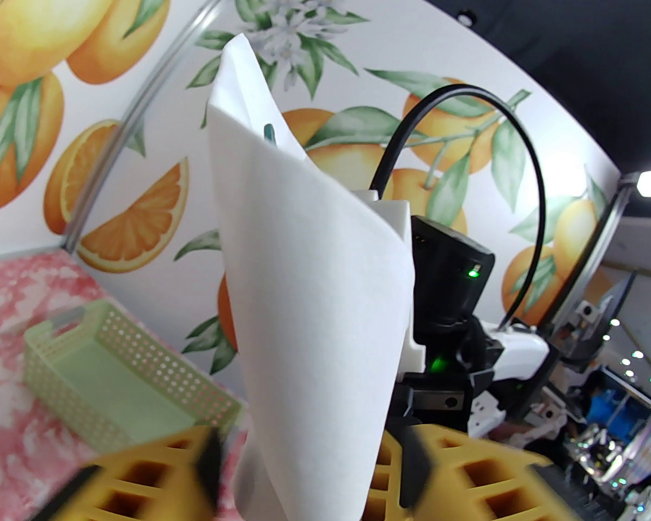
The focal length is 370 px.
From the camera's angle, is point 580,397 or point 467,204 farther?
point 580,397

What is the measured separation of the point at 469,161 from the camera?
0.68 m

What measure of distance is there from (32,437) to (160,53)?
0.74m

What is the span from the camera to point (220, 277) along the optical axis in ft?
2.38

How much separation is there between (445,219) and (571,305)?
0.36m

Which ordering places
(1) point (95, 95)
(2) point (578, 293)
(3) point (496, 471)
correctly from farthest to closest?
(2) point (578, 293) → (1) point (95, 95) → (3) point (496, 471)

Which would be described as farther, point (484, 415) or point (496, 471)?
point (484, 415)

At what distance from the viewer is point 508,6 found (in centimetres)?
228.8

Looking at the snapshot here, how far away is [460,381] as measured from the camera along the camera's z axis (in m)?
0.15

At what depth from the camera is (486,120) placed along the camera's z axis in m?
0.66

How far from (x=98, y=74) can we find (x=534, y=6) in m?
3.24

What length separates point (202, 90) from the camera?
2.227 feet

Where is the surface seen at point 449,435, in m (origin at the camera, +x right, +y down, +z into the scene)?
(0.031, 0.044, 0.080)

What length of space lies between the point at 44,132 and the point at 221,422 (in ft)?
1.93

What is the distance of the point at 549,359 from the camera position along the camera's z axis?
39.4 centimetres

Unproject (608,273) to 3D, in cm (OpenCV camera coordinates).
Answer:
(339.1, 15.4, 334.9)

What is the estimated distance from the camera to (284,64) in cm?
66.7

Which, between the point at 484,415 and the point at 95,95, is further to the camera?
the point at 95,95

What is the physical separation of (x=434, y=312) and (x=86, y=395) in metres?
0.47

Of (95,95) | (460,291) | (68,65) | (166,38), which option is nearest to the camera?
(460,291)

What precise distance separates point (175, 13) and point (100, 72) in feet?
0.66

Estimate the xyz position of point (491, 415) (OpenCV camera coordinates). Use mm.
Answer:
(219, 201, 413)

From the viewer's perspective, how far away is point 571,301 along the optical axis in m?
0.67
